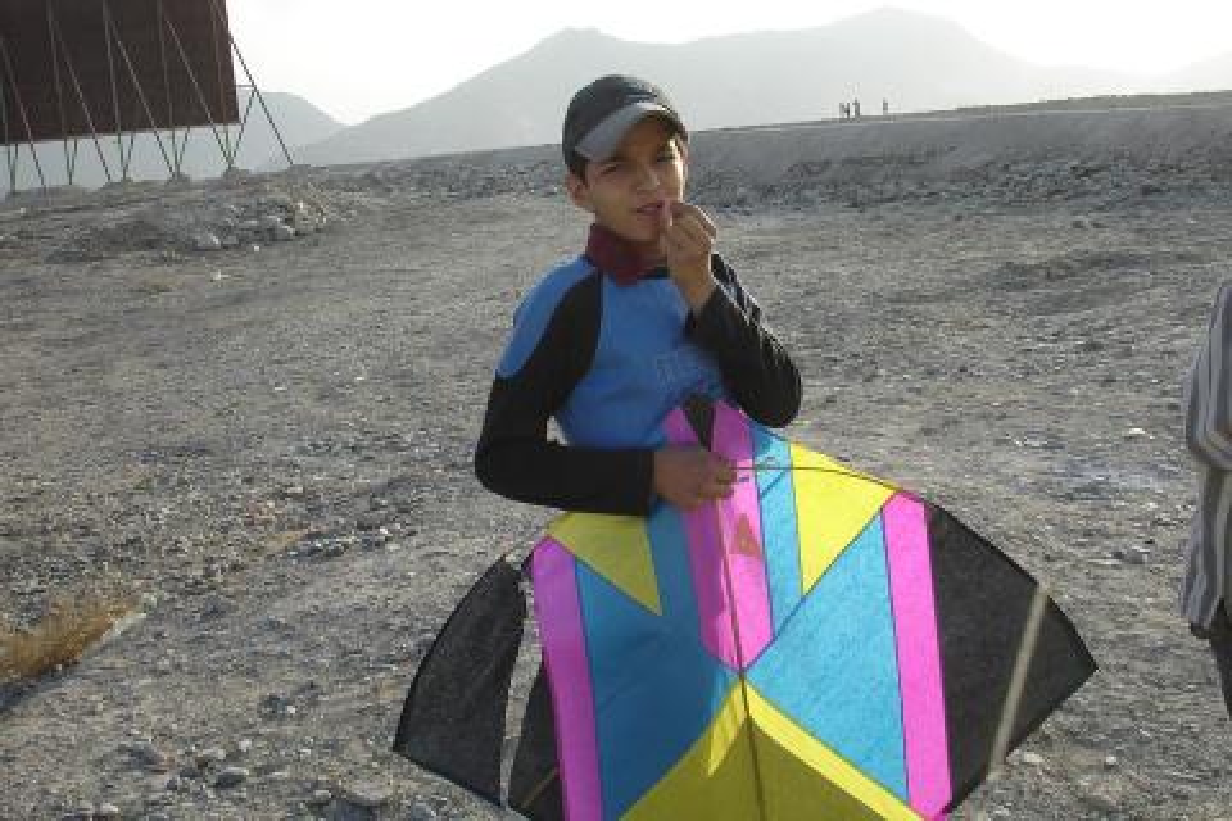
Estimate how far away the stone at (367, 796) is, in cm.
366.8
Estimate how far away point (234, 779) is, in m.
3.865
